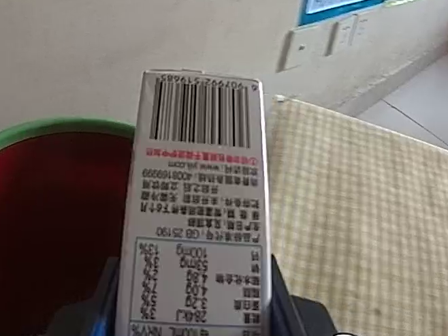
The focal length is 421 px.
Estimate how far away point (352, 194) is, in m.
0.36
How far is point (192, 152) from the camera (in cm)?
11.4
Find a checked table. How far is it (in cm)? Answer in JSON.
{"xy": [366, 212], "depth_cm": 34.4}
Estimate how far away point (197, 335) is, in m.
0.09
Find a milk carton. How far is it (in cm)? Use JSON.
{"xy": [196, 253], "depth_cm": 10.0}
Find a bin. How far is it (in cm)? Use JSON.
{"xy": [5, 240], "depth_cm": 36.6}
